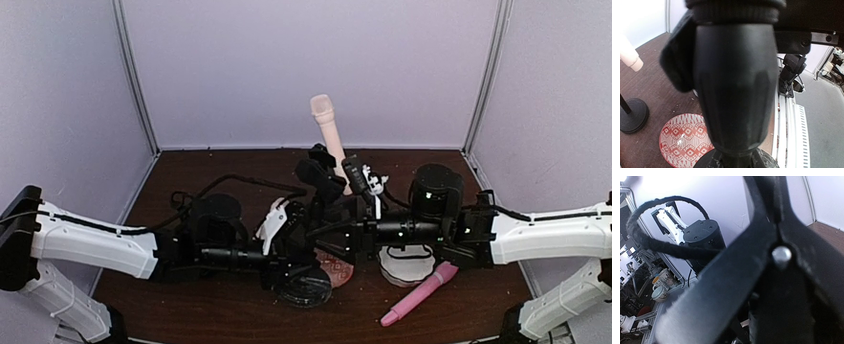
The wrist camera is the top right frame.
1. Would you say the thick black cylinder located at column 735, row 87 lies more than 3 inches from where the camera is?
no
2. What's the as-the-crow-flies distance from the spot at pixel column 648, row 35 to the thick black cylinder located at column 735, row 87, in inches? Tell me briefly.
Best guess: 30.5 inches.
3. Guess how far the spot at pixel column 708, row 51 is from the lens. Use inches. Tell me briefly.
Looks like 1.4 inches.
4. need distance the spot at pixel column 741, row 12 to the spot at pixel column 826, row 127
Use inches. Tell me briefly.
19.8 inches
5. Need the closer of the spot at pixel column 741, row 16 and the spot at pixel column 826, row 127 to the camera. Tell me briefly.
That would be the spot at pixel column 741, row 16.
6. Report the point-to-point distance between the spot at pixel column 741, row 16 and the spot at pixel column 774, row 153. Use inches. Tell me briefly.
Roughly 12.2 inches in a straight line.
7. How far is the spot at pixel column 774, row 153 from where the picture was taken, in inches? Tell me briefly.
10.0 inches, roughly.
